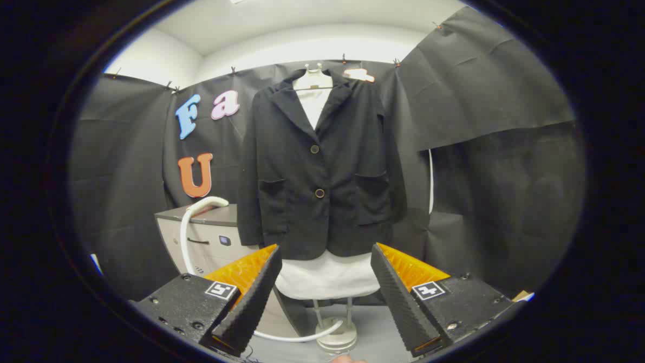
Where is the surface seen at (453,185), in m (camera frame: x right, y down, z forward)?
(0.675, 0.028, 0.719)

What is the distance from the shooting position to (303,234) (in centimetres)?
42.2

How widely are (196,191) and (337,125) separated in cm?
96.3

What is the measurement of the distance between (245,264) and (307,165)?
36.9 cm

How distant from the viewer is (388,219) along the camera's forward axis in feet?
1.43

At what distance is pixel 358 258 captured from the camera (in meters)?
0.41

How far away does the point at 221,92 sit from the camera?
2.866 ft

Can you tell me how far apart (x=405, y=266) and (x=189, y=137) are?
1.28 metres

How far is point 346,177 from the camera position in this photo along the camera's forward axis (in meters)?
0.45

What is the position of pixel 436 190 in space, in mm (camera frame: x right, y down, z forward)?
(674, 65, 878)

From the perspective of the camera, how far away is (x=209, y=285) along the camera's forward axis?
0.06m

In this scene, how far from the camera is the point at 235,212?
23.34 inches

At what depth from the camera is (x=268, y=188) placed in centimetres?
43.7

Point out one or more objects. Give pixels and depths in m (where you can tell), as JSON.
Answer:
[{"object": "stand", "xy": [335, 334]}, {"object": "black jacket", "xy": [317, 165], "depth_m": 0.452}]

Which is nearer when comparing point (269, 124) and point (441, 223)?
point (269, 124)

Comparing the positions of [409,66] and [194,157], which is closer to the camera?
[409,66]

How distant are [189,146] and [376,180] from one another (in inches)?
44.63
